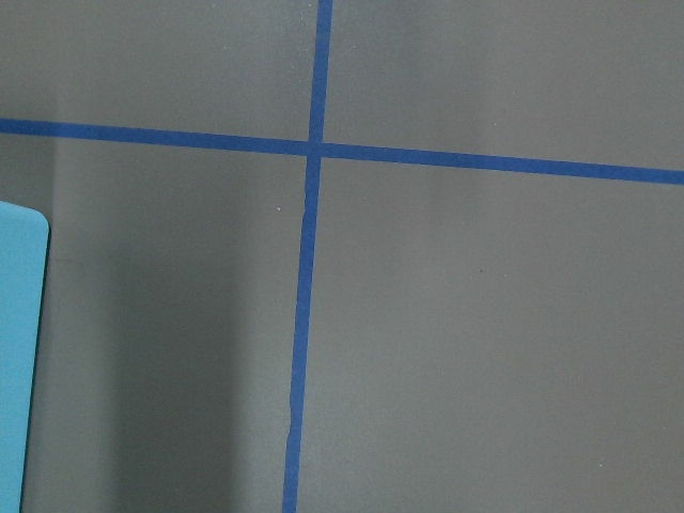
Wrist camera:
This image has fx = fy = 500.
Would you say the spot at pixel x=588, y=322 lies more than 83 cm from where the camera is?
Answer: no
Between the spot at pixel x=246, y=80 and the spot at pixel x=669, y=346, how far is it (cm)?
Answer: about 36.6 cm
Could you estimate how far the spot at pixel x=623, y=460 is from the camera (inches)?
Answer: about 14.4 in
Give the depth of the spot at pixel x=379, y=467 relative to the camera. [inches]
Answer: about 14.0 in
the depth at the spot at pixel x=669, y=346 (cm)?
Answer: about 36.8 cm
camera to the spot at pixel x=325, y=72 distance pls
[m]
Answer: about 0.351 m
